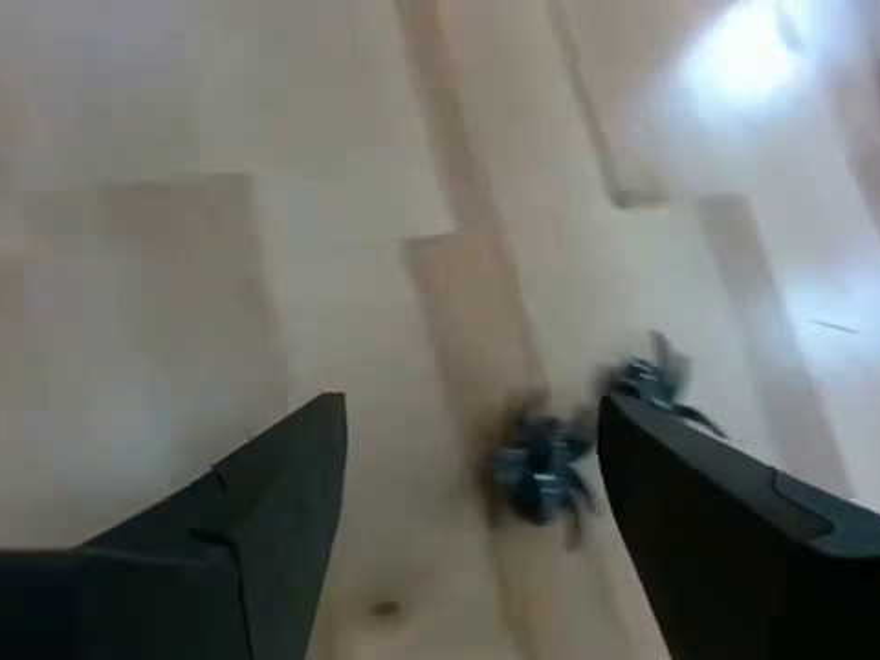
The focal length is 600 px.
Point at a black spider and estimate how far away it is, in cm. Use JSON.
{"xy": [538, 484], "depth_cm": 12.7}
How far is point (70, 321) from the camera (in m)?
0.113
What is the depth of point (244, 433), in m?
0.116
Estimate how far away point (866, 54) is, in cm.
19.5
